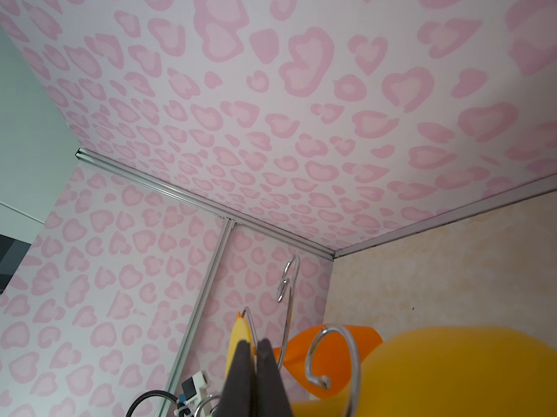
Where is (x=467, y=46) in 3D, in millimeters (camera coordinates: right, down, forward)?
(198, -162, 294)

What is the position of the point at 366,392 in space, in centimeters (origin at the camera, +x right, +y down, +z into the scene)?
(3.7, 7.3, 10.9)

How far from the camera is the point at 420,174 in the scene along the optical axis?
479 millimetres

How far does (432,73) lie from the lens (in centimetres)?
32.6

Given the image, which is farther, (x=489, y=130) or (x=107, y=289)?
(x=107, y=289)

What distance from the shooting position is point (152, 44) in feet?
1.289

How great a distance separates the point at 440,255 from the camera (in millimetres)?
502

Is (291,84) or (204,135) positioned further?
(204,135)

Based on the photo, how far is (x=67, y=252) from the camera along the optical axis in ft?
2.333

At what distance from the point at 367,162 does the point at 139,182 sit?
2.386 ft

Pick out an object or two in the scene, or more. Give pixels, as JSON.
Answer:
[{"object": "yellow wine glass", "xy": [474, 374]}]

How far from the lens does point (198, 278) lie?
2.652ft

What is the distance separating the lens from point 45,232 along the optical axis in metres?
0.707

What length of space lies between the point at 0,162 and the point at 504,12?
8.368 ft

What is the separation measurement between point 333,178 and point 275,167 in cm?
13.4

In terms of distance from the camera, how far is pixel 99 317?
690 mm

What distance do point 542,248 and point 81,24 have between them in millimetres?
759
